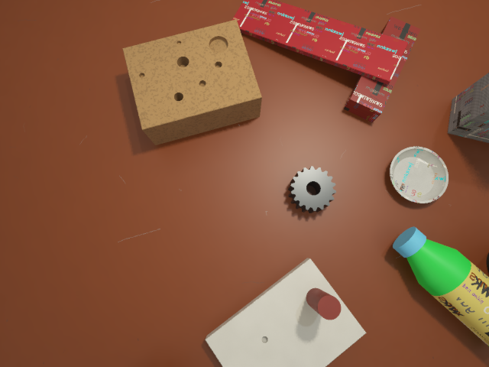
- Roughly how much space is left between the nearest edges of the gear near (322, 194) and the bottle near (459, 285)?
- 7.7 centimeters.
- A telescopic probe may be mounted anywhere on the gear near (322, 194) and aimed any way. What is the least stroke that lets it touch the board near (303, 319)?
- 4.8 centimeters.
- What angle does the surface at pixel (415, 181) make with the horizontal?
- 0 degrees.
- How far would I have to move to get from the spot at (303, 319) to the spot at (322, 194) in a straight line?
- 12.6 centimeters.
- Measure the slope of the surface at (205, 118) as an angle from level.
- 90 degrees.
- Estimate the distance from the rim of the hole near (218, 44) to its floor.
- 0.5 centimeters.
